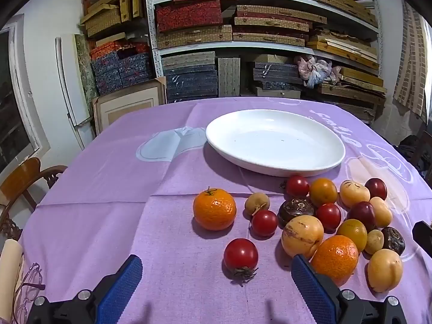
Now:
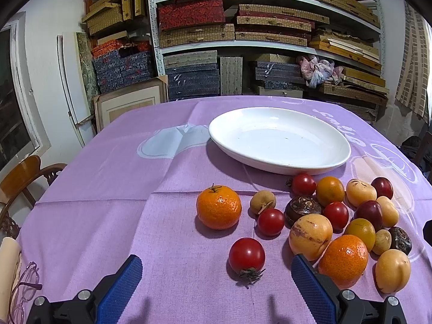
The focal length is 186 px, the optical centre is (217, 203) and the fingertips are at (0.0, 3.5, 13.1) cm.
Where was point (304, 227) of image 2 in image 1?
[296, 228]
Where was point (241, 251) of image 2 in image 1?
[235, 251]
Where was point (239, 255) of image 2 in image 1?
[233, 254]
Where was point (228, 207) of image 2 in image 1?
[223, 209]
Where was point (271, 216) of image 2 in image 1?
[265, 217]
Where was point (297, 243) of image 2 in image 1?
[288, 243]
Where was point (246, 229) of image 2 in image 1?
[241, 230]
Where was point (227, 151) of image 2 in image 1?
[223, 154]
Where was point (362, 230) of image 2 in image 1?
[353, 230]
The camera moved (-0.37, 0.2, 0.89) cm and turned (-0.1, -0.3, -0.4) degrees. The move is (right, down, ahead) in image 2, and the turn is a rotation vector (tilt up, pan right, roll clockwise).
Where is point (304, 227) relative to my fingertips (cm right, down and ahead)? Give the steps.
Same point in image 1: (296, 228)
Lens distortion: small
Corrected for the turn = (296, 228) rotated by (0.1, 0.3, 0.4) degrees = (297, 228)
Parallax in x = 297 - 304 = -7 px, too small to triangulate
Depth ≈ 14.2 cm
Right of the camera ≈ 7.3 cm
Down from the camera ≈ 2.0 cm
From the fingertips = (right, down, depth) - fingertips = (7.3, 2.0, 14.2) - (0.0, 3.5, 13.1) = (7.3, -1.5, 1.1) cm
If I closed now, would that point be between the fingertips? no
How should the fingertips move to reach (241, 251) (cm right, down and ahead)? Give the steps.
Same point in image 1: (235, 251)
Lens distortion: small
Corrected for the turn = (235, 251) rotated by (0.1, 0.3, 0.4) degrees = (236, 251)
Parallax in x = 236 - 241 = -5 px, too small to triangulate
Depth ≈ 14.6 cm
Right of the camera ≈ 2.0 cm
Down from the camera ≈ 3.9 cm
From the fingertips = (right, down, depth) - fingertips = (2.0, 3.9, 14.6) - (0.0, 3.5, 13.1) = (2.0, 0.4, 1.5) cm
If I closed now, would that point be between the fingertips? maybe
